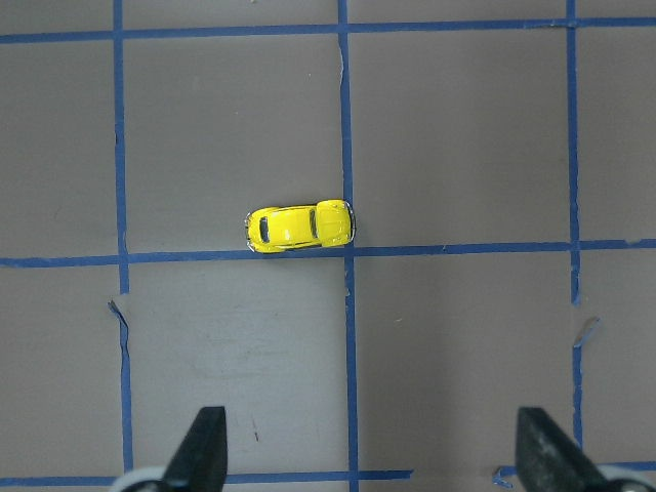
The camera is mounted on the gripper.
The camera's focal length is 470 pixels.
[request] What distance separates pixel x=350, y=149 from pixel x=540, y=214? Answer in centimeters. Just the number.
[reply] 21.6
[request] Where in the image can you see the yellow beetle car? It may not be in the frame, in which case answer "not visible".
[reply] x=300, y=228
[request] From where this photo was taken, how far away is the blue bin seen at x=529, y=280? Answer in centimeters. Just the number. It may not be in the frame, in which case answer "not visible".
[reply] not visible
